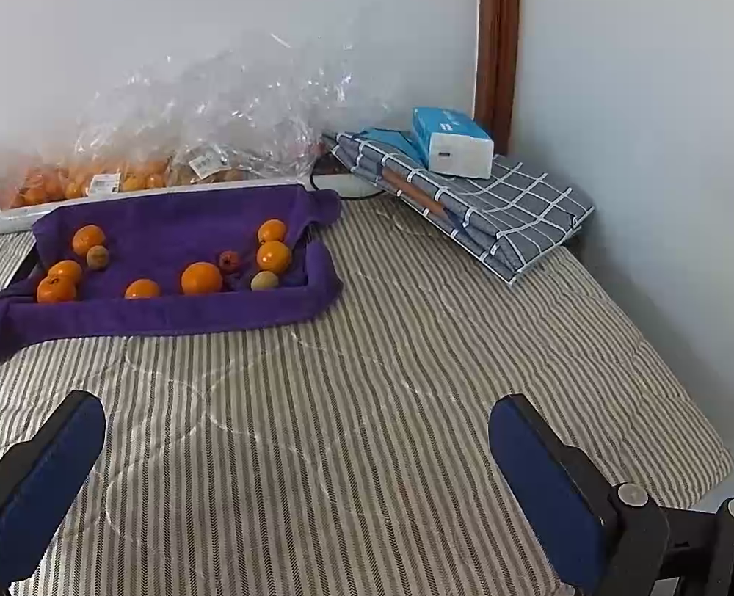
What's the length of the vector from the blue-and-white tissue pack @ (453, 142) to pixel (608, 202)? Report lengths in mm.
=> About 233 millimeters.
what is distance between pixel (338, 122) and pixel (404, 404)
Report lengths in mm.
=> About 389 millimeters.
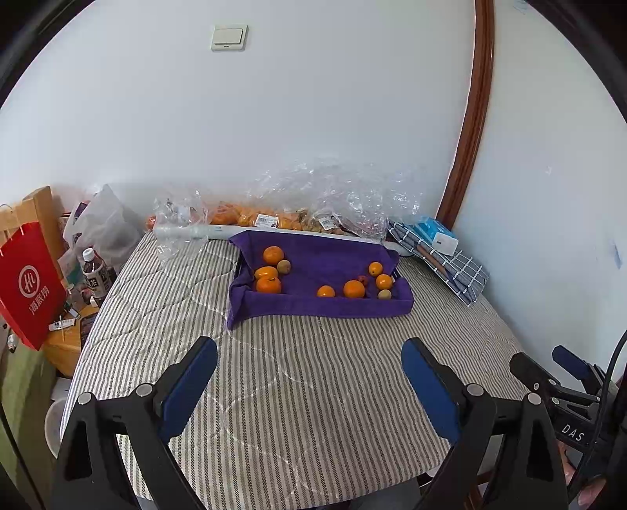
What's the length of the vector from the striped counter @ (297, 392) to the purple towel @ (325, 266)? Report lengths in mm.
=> About 285 millimeters.
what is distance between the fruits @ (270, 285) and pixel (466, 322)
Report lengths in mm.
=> About 430 millimeters.
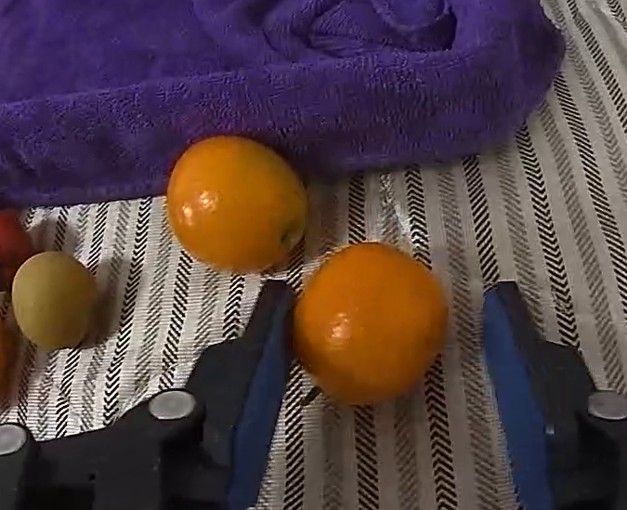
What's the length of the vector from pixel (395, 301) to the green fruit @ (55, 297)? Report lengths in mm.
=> About 87 millimeters.
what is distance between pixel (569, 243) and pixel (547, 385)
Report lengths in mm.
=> About 57 millimeters.
